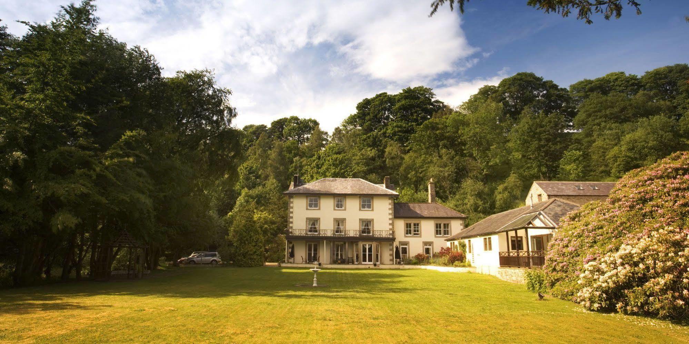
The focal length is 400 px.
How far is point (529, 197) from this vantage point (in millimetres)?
39188

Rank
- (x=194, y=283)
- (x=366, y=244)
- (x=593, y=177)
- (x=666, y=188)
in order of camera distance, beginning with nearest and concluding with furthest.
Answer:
(x=666, y=188) < (x=194, y=283) < (x=366, y=244) < (x=593, y=177)

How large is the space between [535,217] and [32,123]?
809 inches

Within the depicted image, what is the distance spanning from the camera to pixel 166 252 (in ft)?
118

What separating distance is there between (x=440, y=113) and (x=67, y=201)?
57.7m

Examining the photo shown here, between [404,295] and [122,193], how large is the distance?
10431 millimetres

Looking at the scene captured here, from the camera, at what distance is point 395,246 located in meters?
36.6

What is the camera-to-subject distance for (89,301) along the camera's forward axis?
10805 mm

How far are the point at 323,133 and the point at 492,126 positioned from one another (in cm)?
2742

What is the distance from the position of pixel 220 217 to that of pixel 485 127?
3716cm

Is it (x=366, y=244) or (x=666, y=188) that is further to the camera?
(x=366, y=244)

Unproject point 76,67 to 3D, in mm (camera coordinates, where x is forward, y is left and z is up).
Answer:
(14344, 9712, 3797)

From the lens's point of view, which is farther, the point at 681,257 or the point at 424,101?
the point at 424,101

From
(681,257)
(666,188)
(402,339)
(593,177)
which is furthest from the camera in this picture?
(593,177)

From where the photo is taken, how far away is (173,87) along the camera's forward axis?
20781 mm

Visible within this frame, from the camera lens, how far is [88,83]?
15711 mm

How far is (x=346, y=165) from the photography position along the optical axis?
53.6 meters

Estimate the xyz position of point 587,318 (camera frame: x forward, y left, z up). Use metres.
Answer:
(9.21, -5.64, -3.40)

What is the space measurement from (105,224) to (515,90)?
69.2 m

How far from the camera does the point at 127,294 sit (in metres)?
12.6

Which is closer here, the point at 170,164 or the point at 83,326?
the point at 83,326

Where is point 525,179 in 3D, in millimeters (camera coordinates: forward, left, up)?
(52062, -23735, -952)

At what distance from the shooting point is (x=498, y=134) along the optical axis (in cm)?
5428
